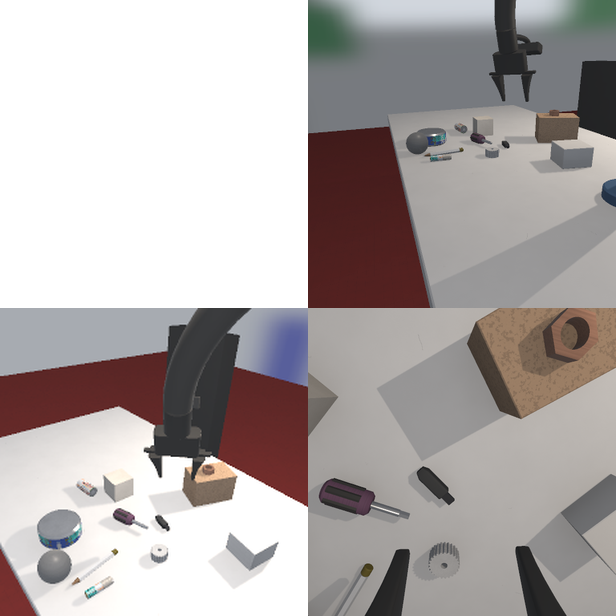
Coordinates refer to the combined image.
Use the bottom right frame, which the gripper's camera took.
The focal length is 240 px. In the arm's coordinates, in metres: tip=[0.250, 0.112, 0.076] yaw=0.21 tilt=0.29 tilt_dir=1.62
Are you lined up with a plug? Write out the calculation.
Plug: at (435, 484)
Spot straight below the gripper: (455, 475)
Gap right in the image ≈ -0.020 m
Gap up in the image ≈ -0.005 m
Image right, in the arm's axes = (cos(yaw), sin(yaw)) = (cos(0.21), sin(0.21)) = (0.978, 0.208)
Image up, in the arm's axes = (-sin(yaw), cos(yaw)) = (-0.208, 0.978)
Move = gap right * image right + gap up * image up = -0.020 * (0.978, 0.208) + (-0.005) * (-0.208, 0.978) = (-0.019, -0.009) m
New position = tip + move = (0.250, 0.112) + (-0.019, -0.009) = (0.231, 0.103) m
Length of the move = sqrt((-0.019)^2 + (-0.009)^2) = 0.021 m
Lined up (within 0.02 m)? 0.021 >= 0.02, so no
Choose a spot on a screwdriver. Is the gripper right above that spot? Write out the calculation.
Screwdriver: at (354, 499)
Spot straight below the gripper: (455, 475)
Gap right in the image ≈ -0.095 m
Gap up in the image ≈ -0.010 m
Image right, in the arm's axes = (cos(yaw), sin(yaw)) = (cos(0.21), sin(0.21)) = (0.978, 0.208)
Image up, in the arm's axes = (-sin(yaw), cos(yaw)) = (-0.208, 0.978)
Move = gap right * image right + gap up * image up = -0.095 * (0.978, 0.208) + (-0.010) * (-0.208, 0.978) = (-0.091, -0.030) m
New position = tip + move = (0.250, 0.112) + (-0.091, -0.030) = (0.159, 0.082) m
Length of the move = sqrt((-0.091)^2 + (-0.030)^2) = 0.096 m
Lined up (within 0.02 m)? 0.096 >= 0.02, so no
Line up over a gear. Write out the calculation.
Gear: at (443, 560)
Spot straight below the gripper: (455, 475)
Gap right in the image ≈ -0.016 m
Gap up in the image ≈ -0.088 m
Image right, in the arm's axes = (cos(yaw), sin(yaw)) = (cos(0.21), sin(0.21)) = (0.978, 0.208)
Image up, in the arm's axes = (-sin(yaw), cos(yaw)) = (-0.208, 0.978)
Move = gap right * image right + gap up * image up = -0.016 * (0.978, 0.208) + (-0.088) * (-0.208, 0.978) = (0.003, -0.089) m
New position = tip + move = (0.250, 0.112) + (0.003, -0.089) = (0.253, 0.023) m
Length of the move = sqrt(0.003^2 + (-0.089)^2) = 0.089 m
Lined up before moving (within 0.02 m)? 0.089 >= 0.02, so no
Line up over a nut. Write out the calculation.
Nut: at (582, 328)
Spot straight below the gripper: (455, 475)
Gap right in the image ≈ 0.077 m
Gap up in the image ≈ 0.117 m
Image right, in the arm's axes = (cos(yaw), sin(yaw)) = (cos(0.21), sin(0.21)) = (0.978, 0.208)
Image up, in the arm's axes = (-sin(yaw), cos(yaw)) = (-0.208, 0.978)
Move = gap right * image right + gap up * image up = 0.077 * (0.978, 0.208) + 0.117 * (-0.208, 0.978) = (0.051, 0.130) m
New position = tip + move = (0.250, 0.112) + (0.051, 0.130) = (0.301, 0.242) m
Length of the move = sqrt(0.051^2 + 0.130^2) = 0.140 m
Lined up before moving (within 0.02 m)? 0.140 >= 0.02, so no
